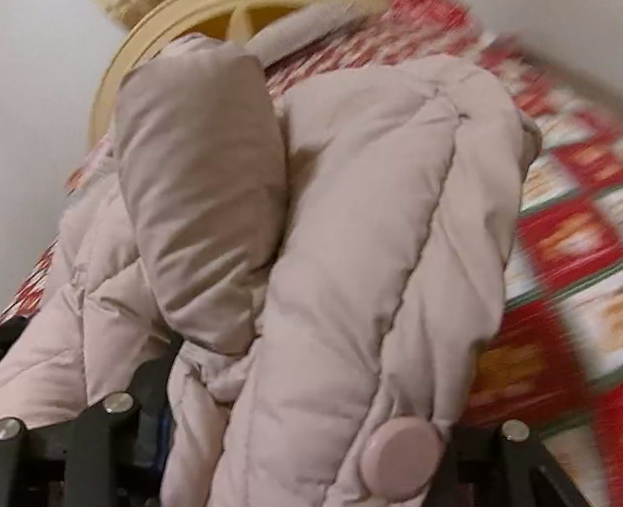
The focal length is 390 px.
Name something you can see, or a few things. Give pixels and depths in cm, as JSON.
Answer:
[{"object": "round snap", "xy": [400, 460], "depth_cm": 5.8}, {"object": "cream headboard", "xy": [206, 9], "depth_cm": 144.0}, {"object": "jacket", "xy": [200, 209], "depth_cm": 8.3}]

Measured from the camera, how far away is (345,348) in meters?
0.068

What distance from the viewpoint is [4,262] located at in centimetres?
160.3

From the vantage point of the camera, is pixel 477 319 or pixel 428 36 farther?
pixel 428 36

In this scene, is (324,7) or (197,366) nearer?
(197,366)

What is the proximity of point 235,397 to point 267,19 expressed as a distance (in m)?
1.771

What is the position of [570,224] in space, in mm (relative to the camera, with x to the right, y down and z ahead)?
(241, -23, 300)

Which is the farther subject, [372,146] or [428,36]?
[428,36]

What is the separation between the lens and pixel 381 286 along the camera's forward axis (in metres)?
0.071

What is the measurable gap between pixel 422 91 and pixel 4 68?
2.455 meters

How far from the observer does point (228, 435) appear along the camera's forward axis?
0.075 meters

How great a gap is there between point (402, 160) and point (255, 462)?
0.222 ft

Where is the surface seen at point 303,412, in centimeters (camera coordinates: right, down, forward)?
(-0.1, 2.8, 6.4)

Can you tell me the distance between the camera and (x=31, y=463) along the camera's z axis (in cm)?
5.6

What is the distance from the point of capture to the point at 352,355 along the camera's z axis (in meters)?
0.067

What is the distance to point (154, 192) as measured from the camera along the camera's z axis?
8.0 centimetres

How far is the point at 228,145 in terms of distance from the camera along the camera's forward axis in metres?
0.085
